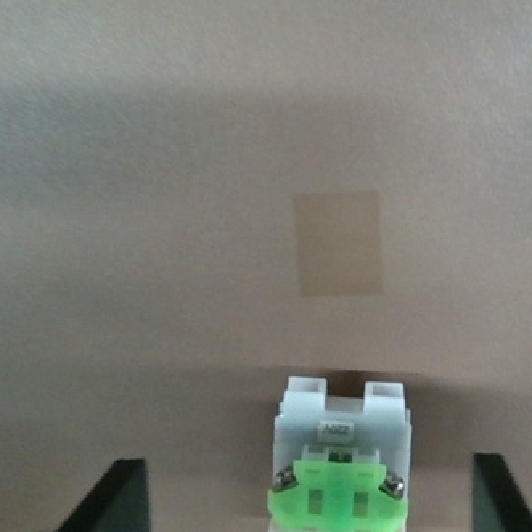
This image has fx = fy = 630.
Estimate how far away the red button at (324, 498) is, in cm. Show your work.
Physical span ~ 3.7 cm
Endpoints: (267, 496), (408, 503)
Span in the image = sqrt((408 - 267)**2 + (503 - 496)**2) = 141 px
Depth = focal length * physical span / span in the image = 630 * 3.7 / 141 = 16.5 cm
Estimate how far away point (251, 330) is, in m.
0.179
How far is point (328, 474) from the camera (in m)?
0.161
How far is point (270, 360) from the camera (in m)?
0.181
